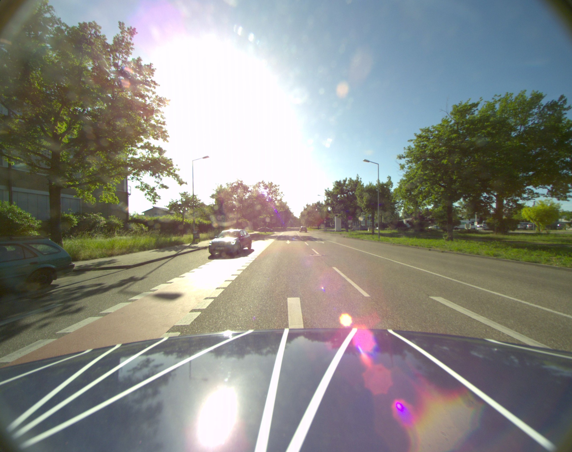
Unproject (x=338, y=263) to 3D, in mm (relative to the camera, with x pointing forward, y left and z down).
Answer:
(8723, -2238, 1525)

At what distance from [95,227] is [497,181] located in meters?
31.2

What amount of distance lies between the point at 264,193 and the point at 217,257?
28.6 meters

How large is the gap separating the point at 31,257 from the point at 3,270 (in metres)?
0.62

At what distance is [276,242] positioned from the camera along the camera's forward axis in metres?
20.5

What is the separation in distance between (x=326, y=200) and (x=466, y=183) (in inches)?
1116

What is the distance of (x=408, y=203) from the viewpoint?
56.2 feet

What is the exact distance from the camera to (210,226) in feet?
121

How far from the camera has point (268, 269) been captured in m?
7.84

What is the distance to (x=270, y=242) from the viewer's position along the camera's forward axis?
68.7ft

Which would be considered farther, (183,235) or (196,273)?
(183,235)

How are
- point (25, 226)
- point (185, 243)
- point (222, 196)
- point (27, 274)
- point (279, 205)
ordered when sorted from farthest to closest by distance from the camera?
point (279, 205)
point (222, 196)
point (185, 243)
point (25, 226)
point (27, 274)

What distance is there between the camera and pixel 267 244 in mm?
18269

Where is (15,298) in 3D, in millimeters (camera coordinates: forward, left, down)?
(5223, 7056, 1816)

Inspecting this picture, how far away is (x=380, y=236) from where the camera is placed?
2527cm

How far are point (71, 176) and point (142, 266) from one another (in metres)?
6.71

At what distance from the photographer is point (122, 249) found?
1231 centimetres

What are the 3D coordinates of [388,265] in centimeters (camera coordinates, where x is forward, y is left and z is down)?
(845, -428, 156)

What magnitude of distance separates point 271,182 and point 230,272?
1389 inches

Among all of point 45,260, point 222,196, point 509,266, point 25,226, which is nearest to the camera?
point 45,260

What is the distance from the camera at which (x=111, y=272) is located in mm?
8058

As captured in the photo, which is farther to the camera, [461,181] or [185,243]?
[185,243]

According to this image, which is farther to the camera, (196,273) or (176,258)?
(176,258)
